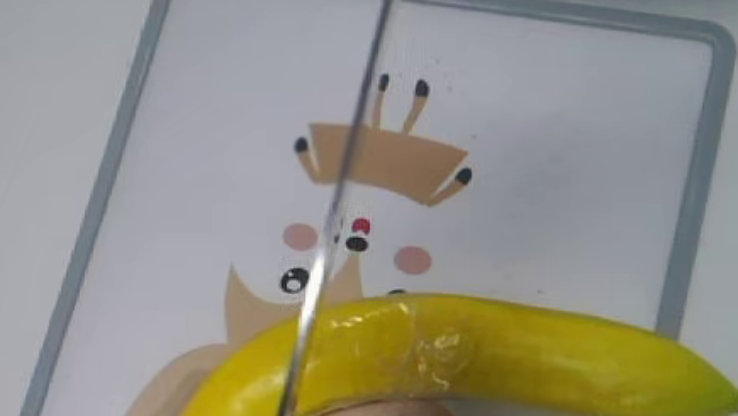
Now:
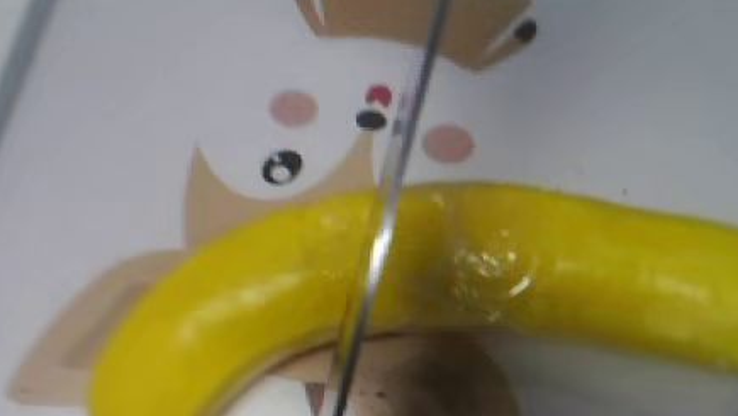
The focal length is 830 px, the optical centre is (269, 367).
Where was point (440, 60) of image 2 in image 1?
[402, 198]
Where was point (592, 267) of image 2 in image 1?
[509, 352]
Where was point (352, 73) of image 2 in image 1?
[341, 210]
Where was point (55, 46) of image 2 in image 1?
[126, 200]
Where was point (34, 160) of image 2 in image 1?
[116, 284]
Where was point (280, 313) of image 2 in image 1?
[301, 392]
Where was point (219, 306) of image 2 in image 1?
[259, 389]
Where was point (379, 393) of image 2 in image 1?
out of view
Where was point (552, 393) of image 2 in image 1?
out of view
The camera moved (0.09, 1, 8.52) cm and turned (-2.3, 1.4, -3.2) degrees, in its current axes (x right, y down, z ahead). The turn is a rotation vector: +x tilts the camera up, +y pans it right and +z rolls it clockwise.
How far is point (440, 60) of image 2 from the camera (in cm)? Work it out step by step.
In image 1: (402, 198)
Lens distortion: small
Corrected for the turn = (402, 198) rotated by (2.3, -1.4, 3.2) degrees = (393, 171)
Disparity in y = 171 - 60 = 111 px
Pixels from centre = 171 - 367 = -196 px
Depth = (focal length * move down - pixels from centre * move ahead) / disparity = (830 * 1 - (-196) * 8.52) / 111 = (830 - (-1669.92)) / 111 = 2499.92 / 111 = 22.5 cm
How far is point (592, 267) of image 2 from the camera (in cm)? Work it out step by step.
In image 1: (509, 352)
Lens distortion: small
Corrected for the turn = (509, 352) rotated by (2.3, -1.4, 3.2) degrees = (489, 332)
Disparity in x = 489 - 592 = -103 px
Pixels from centre = 489 - 269 = 220 px
Depth = (focal length * move right - pixels from centre * move ahead) / disparity = (830 * 0.09 - 220 * 8.52) / (-103) = (74.7 - 1874.4) / (-103) = -1799.7 / (-103) = 17.5 cm
